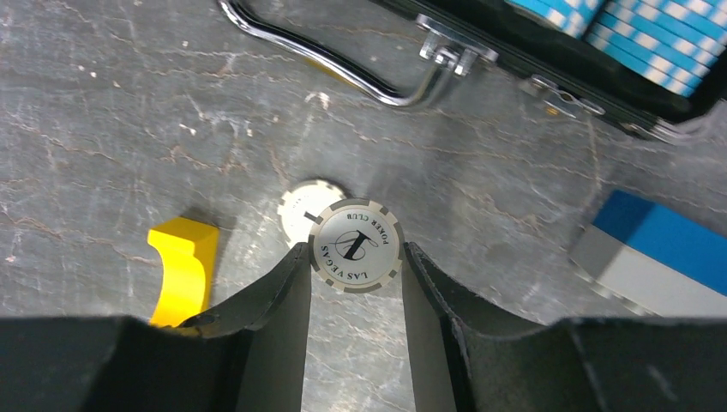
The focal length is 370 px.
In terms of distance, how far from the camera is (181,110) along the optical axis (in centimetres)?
19.2

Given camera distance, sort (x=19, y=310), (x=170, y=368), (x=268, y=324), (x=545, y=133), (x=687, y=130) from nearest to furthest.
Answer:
1. (x=170, y=368)
2. (x=268, y=324)
3. (x=687, y=130)
4. (x=545, y=133)
5. (x=19, y=310)

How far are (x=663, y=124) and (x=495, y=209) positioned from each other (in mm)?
72

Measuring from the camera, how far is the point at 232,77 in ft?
0.604

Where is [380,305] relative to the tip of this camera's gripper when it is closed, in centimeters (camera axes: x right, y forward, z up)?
(1.1, 5.2, -3.7)

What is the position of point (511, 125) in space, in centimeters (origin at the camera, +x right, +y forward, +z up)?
(7.0, 17.2, 3.8)

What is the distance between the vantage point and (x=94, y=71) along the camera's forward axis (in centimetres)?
19.3

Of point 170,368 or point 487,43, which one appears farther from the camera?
point 487,43

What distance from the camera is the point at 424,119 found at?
0.579 ft

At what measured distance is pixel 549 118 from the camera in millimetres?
169

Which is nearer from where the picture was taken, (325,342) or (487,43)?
(487,43)

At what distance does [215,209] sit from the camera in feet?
0.663

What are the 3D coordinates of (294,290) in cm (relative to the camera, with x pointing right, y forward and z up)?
(-1.7, 9.5, -2.1)

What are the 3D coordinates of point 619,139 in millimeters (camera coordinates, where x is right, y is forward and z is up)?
(117, 167, 31)

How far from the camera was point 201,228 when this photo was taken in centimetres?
19.8

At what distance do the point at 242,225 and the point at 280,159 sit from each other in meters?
0.043

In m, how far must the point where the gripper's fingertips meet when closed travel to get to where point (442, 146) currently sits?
0.068

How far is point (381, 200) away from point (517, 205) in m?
0.066

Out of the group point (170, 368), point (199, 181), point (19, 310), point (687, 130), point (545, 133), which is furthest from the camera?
point (19, 310)

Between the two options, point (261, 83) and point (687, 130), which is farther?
point (261, 83)

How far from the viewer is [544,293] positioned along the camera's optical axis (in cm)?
18.8

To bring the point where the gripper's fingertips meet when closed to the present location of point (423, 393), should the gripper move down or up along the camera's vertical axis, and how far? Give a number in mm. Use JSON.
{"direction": "down", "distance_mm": 30}

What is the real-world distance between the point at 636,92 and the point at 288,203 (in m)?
0.151

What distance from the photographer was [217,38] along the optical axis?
181 mm

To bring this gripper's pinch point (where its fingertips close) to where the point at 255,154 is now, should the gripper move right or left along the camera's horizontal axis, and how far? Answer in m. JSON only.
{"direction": "left", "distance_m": 0.054}

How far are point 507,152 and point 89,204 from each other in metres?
0.230

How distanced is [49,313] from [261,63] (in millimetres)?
212
